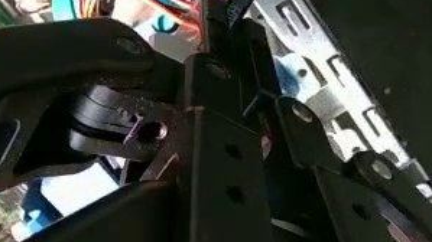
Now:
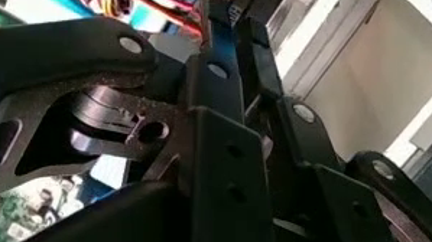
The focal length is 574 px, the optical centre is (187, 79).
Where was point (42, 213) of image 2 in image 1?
out of view
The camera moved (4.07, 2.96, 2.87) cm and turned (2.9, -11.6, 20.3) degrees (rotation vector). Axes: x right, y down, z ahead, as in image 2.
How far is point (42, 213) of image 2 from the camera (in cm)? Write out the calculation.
In image 1: out of view, so can't triangulate
Depth by eye ≈ 37.2 cm
